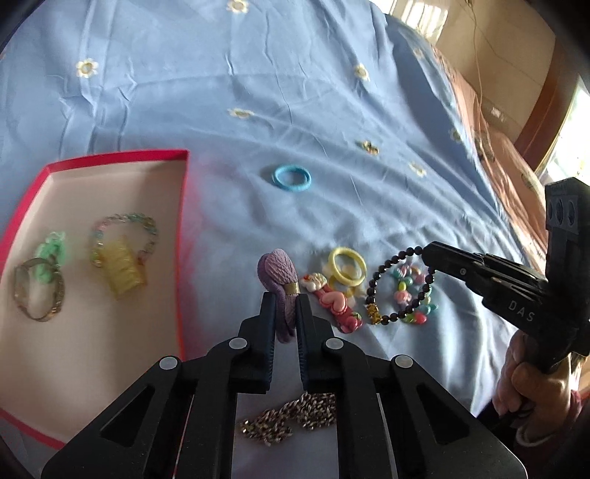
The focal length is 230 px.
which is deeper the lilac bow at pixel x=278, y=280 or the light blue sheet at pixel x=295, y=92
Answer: The farther one is the light blue sheet.
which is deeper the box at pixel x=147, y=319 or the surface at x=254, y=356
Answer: The farther one is the box at pixel x=147, y=319.
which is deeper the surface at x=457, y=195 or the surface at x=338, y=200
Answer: The farther one is the surface at x=457, y=195.
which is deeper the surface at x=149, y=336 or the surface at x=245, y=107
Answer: The farther one is the surface at x=245, y=107.
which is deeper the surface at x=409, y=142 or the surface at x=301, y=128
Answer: The farther one is the surface at x=409, y=142.
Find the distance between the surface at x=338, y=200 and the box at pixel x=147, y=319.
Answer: 0.220 metres
